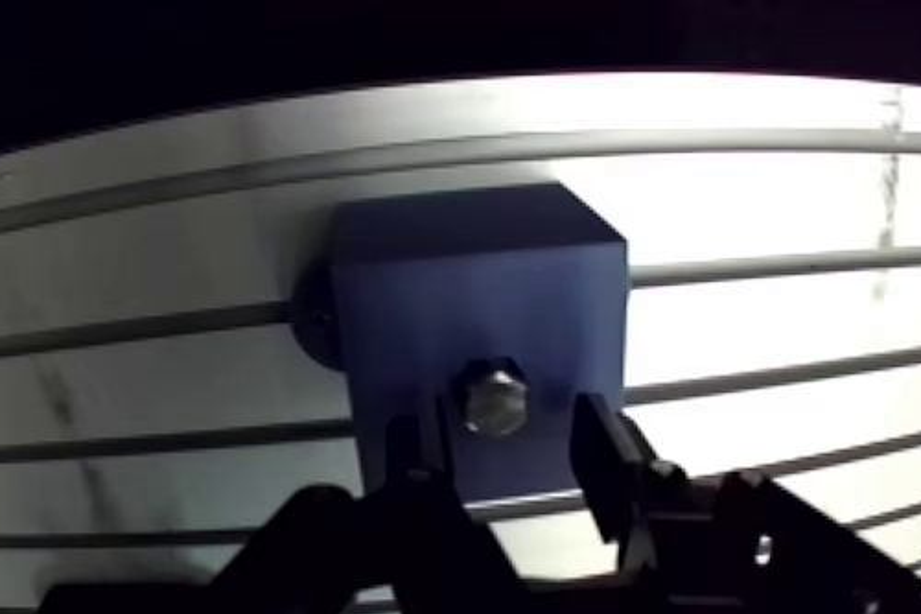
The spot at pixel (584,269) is 0.071 m above the table.
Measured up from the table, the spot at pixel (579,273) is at 0.071 m.
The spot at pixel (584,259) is 0.070 m above the table.
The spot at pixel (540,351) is 0.072 m above the table.
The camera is 0.232 m above the table.
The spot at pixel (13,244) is 0.000 m above the table.
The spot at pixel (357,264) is 0.069 m above the table.
